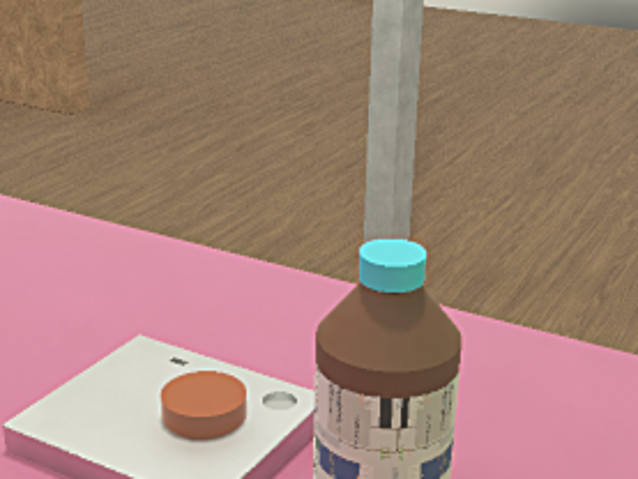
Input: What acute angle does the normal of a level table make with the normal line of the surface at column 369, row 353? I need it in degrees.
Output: 52°
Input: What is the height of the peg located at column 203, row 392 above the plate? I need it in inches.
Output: 0.5 inches
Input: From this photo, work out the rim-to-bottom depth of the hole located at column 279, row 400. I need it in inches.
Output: 0.2 inches
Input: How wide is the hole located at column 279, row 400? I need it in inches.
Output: 0.8 inches
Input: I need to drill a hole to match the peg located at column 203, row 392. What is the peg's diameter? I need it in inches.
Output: 1.8 inches
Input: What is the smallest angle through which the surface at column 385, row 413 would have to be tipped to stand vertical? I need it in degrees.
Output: 0°
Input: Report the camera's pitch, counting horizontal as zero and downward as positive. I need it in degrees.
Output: 24°
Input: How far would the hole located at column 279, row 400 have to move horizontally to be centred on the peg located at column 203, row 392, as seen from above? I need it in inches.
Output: 1.7 inches
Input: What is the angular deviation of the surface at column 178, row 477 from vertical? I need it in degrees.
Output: 90°
